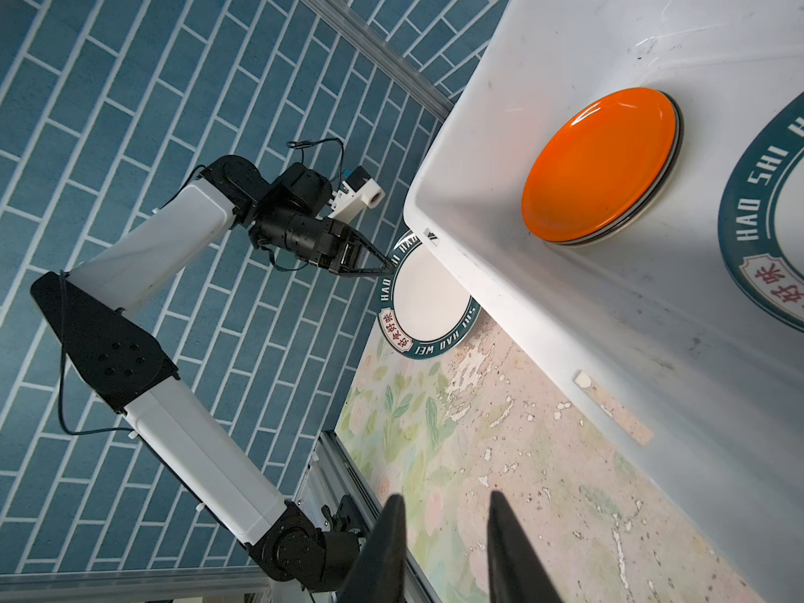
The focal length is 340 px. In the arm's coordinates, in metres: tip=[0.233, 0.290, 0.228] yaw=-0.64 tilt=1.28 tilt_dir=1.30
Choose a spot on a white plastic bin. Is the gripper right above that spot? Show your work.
White plastic bin: pixel (779, 417)
Where the gripper would land: (711, 545)
Error right in the image: about 0.060 m
Error up in the image: about 0.055 m
Image right, in the arm's axes = (cos(yaw), sin(yaw)) = (cos(-0.64), sin(-0.64)) = (0.802, -0.597)
Image up, in the arm's axes = (-sin(yaw), cos(yaw)) = (0.597, 0.802)
Move = error right * image right + error up * image up = 0.060 * (0.802, -0.597) + 0.055 * (0.597, 0.802) = (0.081, 0.008) m
Target = tip + move = (0.233, 0.290) + (0.081, 0.008) = (0.314, 0.298) m
Distance to move = sqrt(0.081^2 + 0.008^2) = 0.081 m
Lined up (within 0.02 m)? 0.081 >= 0.02, so no
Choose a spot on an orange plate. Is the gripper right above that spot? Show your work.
Orange plate: pixel (601, 164)
Where the gripper would land: (711, 545)
Error right in the image: about 0.042 m, ignoring height (the point only appears left of the landing spot because of the viewpoint)
Error up in the image: about 0.285 m
Image right, in the arm's axes = (cos(yaw), sin(yaw)) = (cos(-0.64), sin(-0.64)) = (0.802, -0.597)
Image up, in the arm's axes = (-sin(yaw), cos(yaw)) = (0.597, 0.802)
Move = error right * image right + error up * image up = 0.042 * (0.802, -0.597) + 0.285 * (0.597, 0.802) = (0.204, 0.203) m
Target = tip + move = (0.233, 0.290) + (0.204, 0.203) = (0.437, 0.493) m
Distance to move = sqrt(0.204^2 + 0.203^2) = 0.288 m
Lined up (within 0.02 m)? 0.288 >= 0.02, so no
